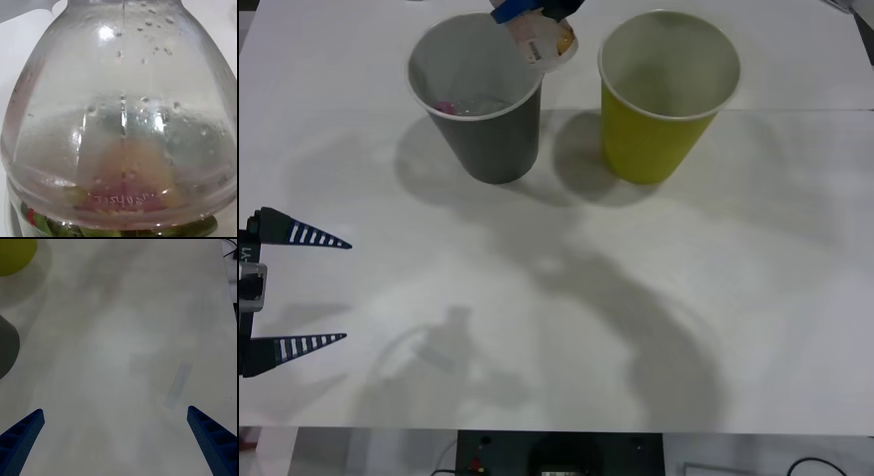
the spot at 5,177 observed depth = 52.7 cm
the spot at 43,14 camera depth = 77.0 cm
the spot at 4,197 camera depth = 50.5 cm
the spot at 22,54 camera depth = 69.8 cm
